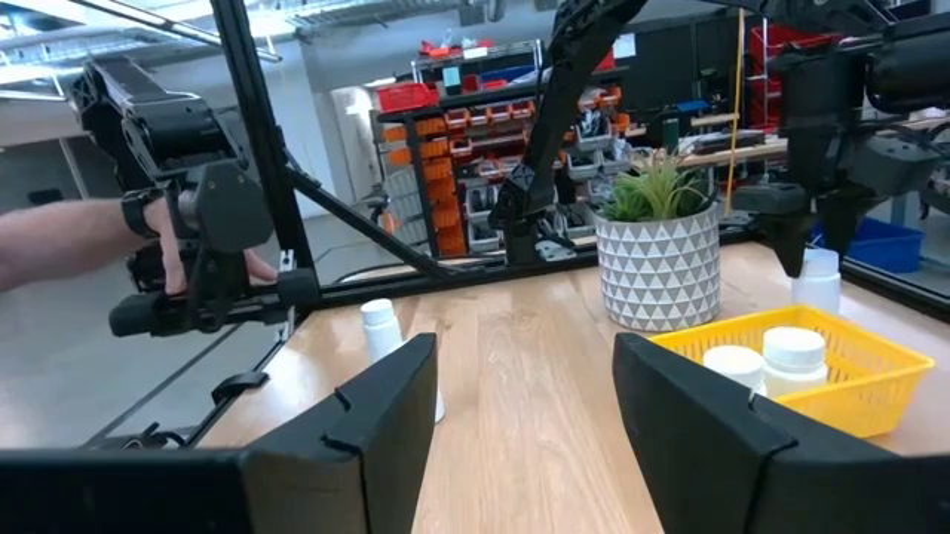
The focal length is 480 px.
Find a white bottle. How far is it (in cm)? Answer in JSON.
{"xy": [380, 324], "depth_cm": 54.2}
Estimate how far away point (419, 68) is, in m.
2.609
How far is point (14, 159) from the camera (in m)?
4.434
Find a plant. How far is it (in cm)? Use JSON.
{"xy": [658, 195], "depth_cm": 50.1}
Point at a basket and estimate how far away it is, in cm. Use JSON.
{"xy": [858, 405], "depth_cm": 31.4}
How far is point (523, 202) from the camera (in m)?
0.734
